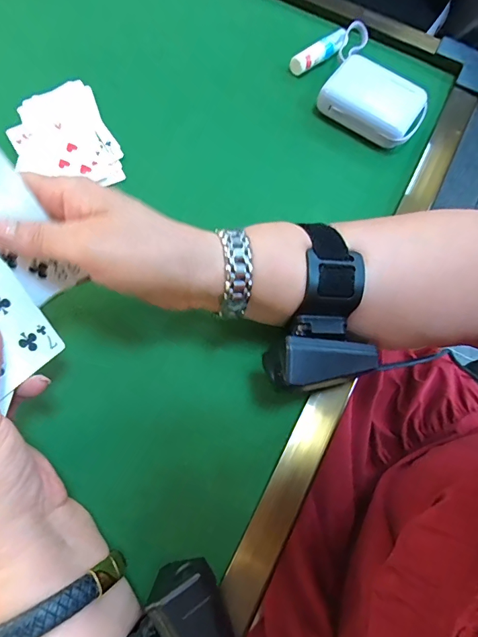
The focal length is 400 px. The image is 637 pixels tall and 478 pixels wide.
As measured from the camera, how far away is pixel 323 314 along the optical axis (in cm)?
25.2

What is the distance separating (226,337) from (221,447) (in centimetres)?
7.8

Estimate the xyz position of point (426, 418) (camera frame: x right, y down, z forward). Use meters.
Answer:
(0.196, 0.106, 0.422)

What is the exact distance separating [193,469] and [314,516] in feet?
0.576

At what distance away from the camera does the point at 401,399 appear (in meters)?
0.423

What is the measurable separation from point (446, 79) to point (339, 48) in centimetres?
11.4

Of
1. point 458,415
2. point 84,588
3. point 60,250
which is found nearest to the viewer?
point 84,588

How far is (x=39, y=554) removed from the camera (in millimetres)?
171

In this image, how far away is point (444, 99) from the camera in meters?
0.429

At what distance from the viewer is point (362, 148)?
0.391 m

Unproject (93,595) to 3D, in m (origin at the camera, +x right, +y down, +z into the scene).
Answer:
(-0.068, 0.129, 0.173)

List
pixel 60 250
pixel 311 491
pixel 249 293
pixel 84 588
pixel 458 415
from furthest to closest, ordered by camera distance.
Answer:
pixel 458 415, pixel 311 491, pixel 249 293, pixel 60 250, pixel 84 588

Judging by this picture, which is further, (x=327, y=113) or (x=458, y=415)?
(x=458, y=415)

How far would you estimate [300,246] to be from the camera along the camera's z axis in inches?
9.43

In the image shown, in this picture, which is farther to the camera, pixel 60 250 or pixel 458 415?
pixel 458 415

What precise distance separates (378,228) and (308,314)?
2.75 inches

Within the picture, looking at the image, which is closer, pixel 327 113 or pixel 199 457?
pixel 199 457

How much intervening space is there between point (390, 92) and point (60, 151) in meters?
0.309

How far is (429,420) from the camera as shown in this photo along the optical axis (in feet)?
1.385

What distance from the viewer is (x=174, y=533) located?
0.239 m

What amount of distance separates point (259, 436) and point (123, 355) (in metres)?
0.113

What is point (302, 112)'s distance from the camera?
397 millimetres

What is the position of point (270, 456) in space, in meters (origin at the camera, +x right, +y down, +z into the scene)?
(0.022, 0.097, 0.272)
